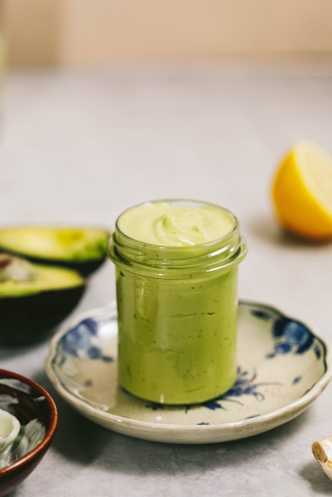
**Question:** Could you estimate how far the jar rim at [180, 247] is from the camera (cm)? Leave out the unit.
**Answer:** 43.2

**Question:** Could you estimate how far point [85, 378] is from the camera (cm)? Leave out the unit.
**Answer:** 48.3

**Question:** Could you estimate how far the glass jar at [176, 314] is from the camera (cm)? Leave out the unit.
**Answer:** 44.3

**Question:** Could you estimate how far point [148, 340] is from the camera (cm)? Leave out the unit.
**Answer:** 45.1

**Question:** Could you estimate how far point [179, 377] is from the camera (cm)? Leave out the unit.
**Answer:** 45.0

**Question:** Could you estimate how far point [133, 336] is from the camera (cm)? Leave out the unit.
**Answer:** 45.7

